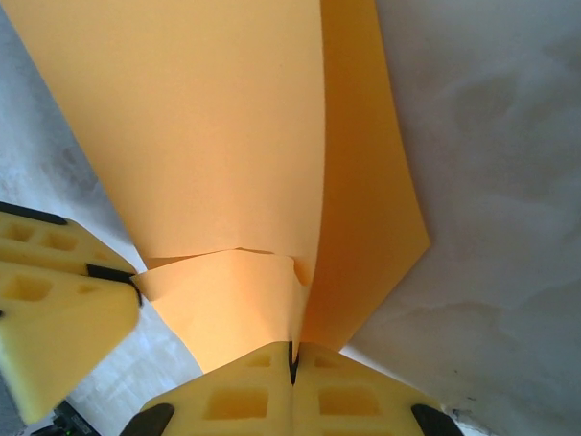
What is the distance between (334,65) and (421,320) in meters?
0.055

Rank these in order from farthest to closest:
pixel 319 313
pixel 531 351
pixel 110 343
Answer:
pixel 110 343 → pixel 319 313 → pixel 531 351

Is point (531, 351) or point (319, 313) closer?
point (531, 351)

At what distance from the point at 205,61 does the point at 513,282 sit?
0.076 m

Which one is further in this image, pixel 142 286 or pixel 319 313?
pixel 142 286

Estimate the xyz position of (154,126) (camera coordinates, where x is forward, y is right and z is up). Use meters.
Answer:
(0.103, -0.037, 0.025)

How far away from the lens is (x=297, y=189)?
82 mm

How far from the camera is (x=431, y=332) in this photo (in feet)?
0.263

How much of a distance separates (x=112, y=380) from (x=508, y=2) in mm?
307

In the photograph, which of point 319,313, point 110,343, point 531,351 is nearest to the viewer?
point 531,351

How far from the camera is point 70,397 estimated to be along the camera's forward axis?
1.352ft

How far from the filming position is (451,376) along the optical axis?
0.081m

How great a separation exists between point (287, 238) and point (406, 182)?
0.032m

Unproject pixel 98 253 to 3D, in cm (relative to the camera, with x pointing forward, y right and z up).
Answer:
(12.7, -6.5, -1.2)

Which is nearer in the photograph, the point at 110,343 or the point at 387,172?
the point at 387,172

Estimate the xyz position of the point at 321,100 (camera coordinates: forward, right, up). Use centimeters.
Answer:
(7.1, 0.6, 2.2)

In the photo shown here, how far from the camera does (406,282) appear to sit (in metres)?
0.080

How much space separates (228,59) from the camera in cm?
8.0

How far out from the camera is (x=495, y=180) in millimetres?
61

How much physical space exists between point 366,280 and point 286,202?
0.025 m

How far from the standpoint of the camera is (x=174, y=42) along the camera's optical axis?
0.287 ft

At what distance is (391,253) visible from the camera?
0.076 m
